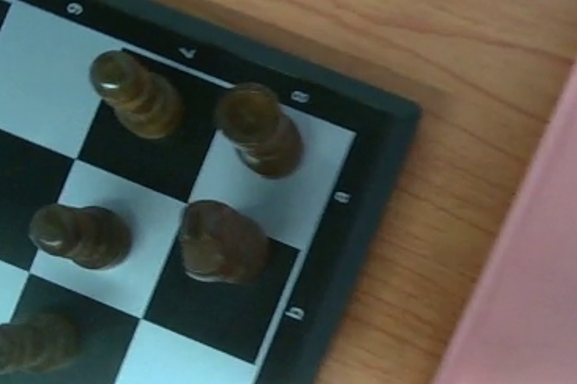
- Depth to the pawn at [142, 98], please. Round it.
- roughly 14 cm
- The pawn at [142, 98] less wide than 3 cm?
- yes
